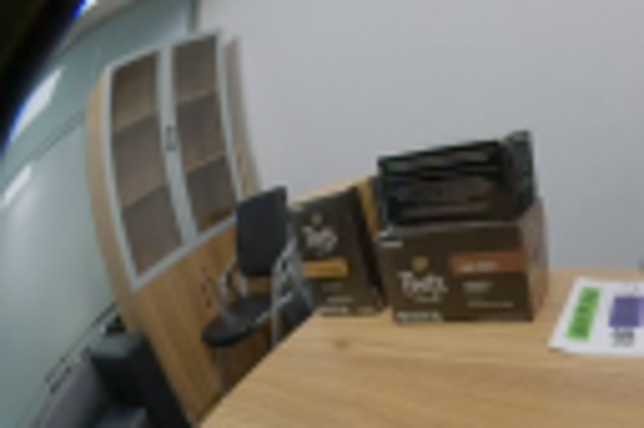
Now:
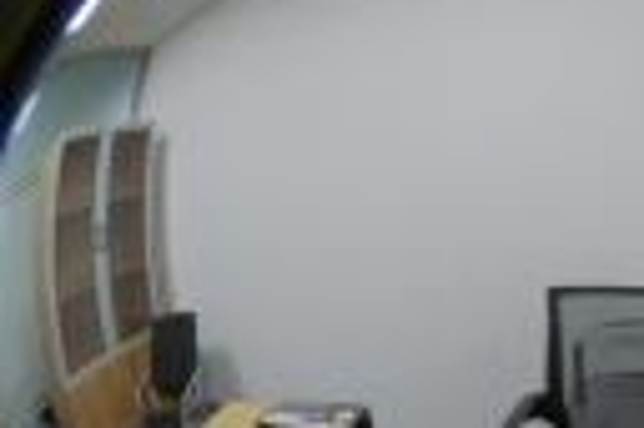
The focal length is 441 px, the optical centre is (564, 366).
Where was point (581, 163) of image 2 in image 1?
out of view
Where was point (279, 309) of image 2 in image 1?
hidden
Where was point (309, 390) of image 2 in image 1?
hidden
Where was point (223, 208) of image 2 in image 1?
[312, 84]
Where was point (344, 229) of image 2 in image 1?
[452, 80]
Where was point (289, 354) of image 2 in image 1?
hidden
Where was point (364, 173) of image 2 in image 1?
[470, 25]
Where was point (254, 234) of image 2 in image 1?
[349, 100]
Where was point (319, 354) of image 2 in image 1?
hidden
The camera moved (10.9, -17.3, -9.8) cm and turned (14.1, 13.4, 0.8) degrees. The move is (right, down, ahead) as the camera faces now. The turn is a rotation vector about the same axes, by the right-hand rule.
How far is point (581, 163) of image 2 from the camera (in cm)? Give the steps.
Match in image 1: out of view, so can't triangulate
Depth ≈ 147.1 cm
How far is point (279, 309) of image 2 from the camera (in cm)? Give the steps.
Match in image 1: hidden, so can't triangulate
Depth ≈ 166.2 cm
